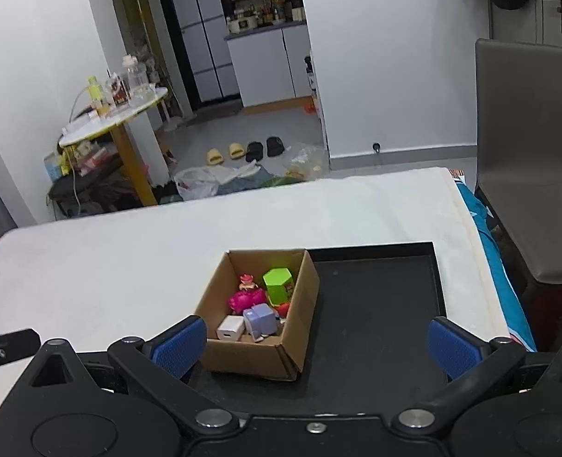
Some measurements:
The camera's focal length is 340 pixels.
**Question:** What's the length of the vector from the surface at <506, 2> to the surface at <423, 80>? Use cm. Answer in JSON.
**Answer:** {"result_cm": 63.6}

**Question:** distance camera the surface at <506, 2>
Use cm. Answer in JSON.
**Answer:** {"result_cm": 91.0}

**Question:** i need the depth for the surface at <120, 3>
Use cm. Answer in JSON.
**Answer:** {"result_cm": 259.9}

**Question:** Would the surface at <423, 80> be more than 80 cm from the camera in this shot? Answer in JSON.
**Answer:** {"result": true}

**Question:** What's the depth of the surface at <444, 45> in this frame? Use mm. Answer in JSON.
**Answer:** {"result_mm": 1372}

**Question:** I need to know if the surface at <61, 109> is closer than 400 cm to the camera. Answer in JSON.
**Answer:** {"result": true}

